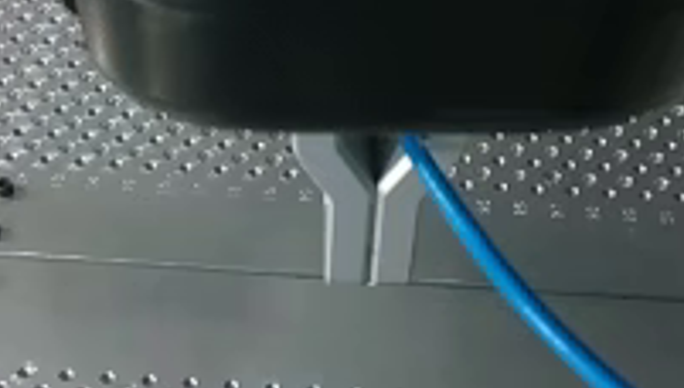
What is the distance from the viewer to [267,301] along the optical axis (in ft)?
1.738

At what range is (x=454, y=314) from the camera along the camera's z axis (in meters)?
0.532

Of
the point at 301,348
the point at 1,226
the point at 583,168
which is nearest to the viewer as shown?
the point at 301,348

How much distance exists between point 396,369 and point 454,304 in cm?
5.1

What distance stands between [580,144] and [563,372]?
159 millimetres

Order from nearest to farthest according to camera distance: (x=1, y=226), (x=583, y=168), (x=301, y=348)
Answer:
(x=301, y=348) < (x=1, y=226) < (x=583, y=168)

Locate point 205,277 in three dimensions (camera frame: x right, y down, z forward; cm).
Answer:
(-7.1, 4.4, 53.7)

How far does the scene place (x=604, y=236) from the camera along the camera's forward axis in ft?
1.878

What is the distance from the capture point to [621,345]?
20.71 inches

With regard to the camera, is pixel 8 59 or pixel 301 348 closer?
pixel 301 348

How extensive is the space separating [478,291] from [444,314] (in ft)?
0.081

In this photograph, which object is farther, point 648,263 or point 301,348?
point 648,263

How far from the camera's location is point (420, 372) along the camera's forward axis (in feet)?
1.667

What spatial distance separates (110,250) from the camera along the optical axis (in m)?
0.546

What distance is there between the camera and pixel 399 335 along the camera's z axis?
0.521 meters

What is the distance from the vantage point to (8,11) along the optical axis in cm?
66.8

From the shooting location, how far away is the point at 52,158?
0.586 m

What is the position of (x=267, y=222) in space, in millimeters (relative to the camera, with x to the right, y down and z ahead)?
(-41, 16, 564)

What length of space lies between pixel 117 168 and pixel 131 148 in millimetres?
17

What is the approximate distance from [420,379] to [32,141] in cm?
26.5

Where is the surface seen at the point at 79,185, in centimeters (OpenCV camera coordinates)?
(-14.7, -0.5, 57.4)

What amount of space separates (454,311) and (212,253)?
13.1cm
